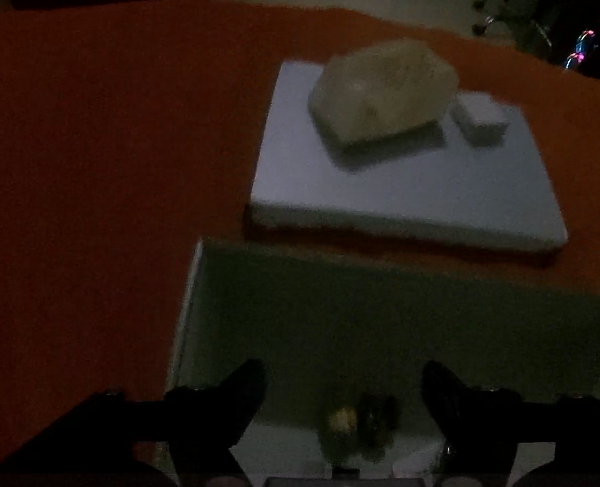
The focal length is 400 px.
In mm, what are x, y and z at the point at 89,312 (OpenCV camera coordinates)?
(-205, 61, 346)

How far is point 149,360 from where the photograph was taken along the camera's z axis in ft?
1.08

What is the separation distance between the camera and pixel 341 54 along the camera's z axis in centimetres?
57.6

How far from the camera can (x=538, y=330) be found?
0.27m

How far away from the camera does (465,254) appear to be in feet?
1.30

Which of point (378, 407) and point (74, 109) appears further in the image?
point (74, 109)

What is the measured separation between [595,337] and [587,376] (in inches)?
1.92

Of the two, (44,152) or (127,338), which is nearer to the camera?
(127,338)

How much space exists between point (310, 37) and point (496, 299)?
1.725 feet

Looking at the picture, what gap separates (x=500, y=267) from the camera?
39.3cm

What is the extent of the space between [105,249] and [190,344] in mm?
219

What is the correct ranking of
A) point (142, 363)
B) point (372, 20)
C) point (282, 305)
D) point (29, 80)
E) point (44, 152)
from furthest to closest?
point (372, 20), point (29, 80), point (44, 152), point (142, 363), point (282, 305)

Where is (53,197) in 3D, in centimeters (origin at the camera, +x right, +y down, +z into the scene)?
(-29.5, -6.0, 41.2)

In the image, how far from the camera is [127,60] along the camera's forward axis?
55.2 cm

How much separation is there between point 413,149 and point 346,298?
24.1 cm

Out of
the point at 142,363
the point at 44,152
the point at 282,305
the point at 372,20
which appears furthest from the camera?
the point at 372,20

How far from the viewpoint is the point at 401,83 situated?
38.3cm

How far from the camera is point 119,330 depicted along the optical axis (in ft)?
1.12

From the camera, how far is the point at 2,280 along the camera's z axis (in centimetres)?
35.4

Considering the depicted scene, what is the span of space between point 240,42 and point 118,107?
0.22 m

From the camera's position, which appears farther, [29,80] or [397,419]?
[29,80]

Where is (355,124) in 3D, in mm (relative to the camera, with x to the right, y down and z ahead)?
(54, -119, 389)

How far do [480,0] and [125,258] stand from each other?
225.3 centimetres
